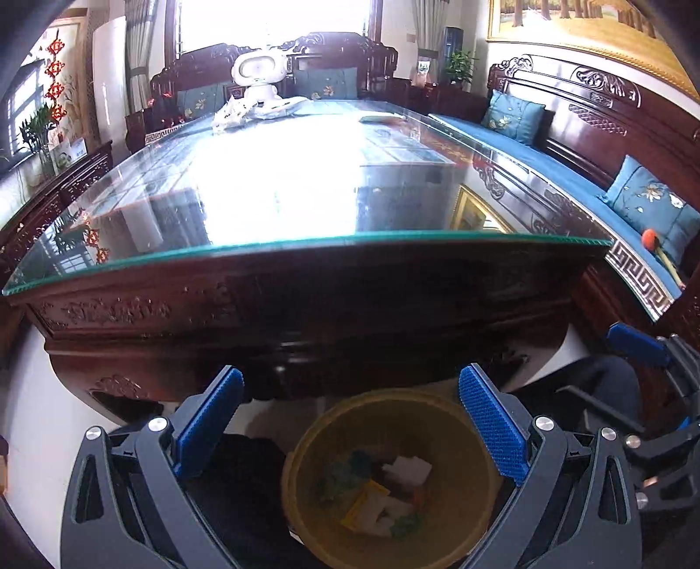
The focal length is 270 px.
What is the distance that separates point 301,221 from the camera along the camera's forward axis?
212 millimetres

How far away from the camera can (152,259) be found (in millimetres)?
178

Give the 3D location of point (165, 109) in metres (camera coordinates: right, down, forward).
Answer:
(-1.425, -1.401, 1.325)

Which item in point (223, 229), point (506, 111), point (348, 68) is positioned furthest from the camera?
point (348, 68)

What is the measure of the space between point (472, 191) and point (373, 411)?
0.337 metres

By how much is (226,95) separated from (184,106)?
617 mm

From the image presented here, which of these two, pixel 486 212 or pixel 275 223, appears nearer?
pixel 275 223

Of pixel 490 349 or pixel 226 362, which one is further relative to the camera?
pixel 490 349

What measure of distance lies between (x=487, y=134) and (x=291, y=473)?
5.484ft

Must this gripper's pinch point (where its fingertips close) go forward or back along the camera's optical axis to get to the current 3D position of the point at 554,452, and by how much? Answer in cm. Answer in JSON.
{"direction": "back", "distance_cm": 8.2}

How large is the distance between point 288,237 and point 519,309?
333 mm

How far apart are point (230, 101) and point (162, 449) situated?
0.805 metres

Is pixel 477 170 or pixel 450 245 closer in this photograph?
pixel 450 245

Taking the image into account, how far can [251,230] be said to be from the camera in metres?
0.201

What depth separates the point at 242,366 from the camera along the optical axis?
307 mm

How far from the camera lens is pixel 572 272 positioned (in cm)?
31.2

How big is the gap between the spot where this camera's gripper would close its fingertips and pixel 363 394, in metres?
0.250

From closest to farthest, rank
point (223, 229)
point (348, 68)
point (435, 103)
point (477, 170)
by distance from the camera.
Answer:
point (223, 229)
point (477, 170)
point (435, 103)
point (348, 68)

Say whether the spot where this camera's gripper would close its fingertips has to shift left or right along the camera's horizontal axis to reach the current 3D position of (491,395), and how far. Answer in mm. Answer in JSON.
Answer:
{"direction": "right", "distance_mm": 51}

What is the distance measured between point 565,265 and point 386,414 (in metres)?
0.355

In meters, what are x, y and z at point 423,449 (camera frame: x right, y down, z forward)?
(0.138, 0.299, 0.439)

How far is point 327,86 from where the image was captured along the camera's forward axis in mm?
1705

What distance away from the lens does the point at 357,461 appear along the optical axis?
1.582ft

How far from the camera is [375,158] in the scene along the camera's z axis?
0.348 m

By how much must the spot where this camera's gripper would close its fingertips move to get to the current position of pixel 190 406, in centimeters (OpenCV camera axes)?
(-5.6, 0.5, -5.5)

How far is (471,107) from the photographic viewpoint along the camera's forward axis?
1.446 m

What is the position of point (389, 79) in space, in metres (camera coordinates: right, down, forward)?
(0.267, -1.508, 1.455)
